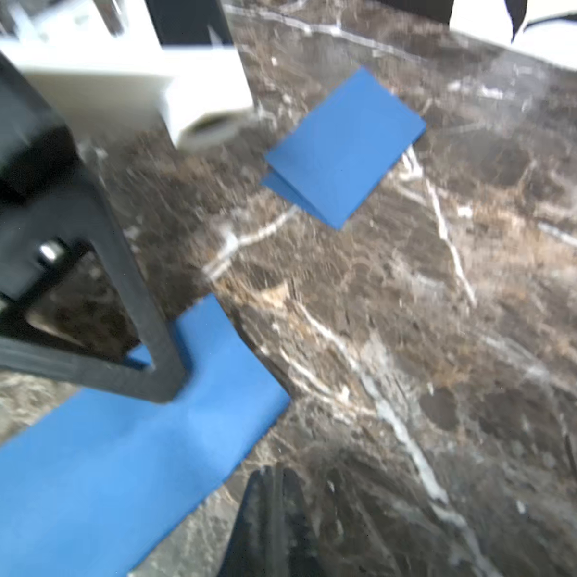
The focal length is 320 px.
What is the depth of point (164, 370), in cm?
12.4
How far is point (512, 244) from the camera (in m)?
0.183
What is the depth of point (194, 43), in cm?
11.6
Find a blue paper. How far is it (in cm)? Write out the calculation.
Position in the image: (78, 495)
Edges: (61, 406), (159, 541)
Size in pixels = √((159 - 61)² + (541 - 406)²) = 167 px
Physical size ≈ 5.9 cm
Depth = focal length · physical size / size in pixels = 320 · 5.9 / 167 = 11.3 cm
